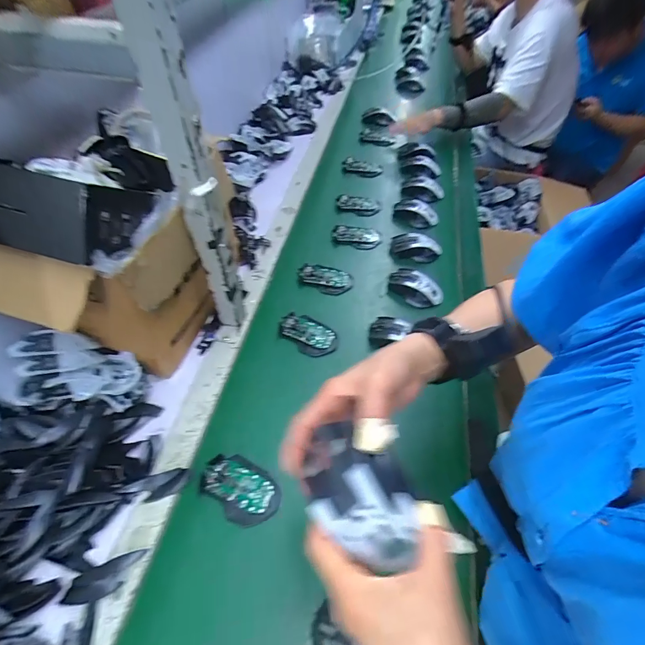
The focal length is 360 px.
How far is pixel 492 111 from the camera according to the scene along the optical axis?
3.668 feet

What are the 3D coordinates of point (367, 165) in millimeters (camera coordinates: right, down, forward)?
(135, -463, 1068)

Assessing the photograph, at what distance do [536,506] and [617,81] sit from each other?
1.994m

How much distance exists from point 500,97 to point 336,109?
55.1 centimetres

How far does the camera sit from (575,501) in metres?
0.214

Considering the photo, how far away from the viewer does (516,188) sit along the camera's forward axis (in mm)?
1235

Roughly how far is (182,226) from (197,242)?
36 millimetres

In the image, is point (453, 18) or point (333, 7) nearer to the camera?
point (453, 18)

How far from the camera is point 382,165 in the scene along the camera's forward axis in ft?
3.591

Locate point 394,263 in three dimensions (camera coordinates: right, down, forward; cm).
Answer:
(16.9, -13.6, 84.1)

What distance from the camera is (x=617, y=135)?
1612mm

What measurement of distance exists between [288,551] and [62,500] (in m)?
0.310

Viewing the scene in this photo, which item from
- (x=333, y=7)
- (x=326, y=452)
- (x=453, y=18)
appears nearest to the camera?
(x=326, y=452)

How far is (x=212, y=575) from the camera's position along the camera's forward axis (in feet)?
1.608

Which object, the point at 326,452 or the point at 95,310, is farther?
the point at 95,310

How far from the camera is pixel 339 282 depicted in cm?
77.1

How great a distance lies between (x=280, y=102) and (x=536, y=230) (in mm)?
974

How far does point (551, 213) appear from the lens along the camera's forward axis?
120.1 cm

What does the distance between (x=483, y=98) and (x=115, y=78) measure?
3.488ft

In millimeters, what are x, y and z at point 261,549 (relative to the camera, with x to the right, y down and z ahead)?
(-87, 322, 517)

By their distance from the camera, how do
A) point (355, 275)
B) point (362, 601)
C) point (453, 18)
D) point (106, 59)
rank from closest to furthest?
1. point (362, 601)
2. point (106, 59)
3. point (355, 275)
4. point (453, 18)

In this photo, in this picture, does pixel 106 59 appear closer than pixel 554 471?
No

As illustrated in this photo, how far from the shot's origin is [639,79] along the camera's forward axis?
4.855 ft
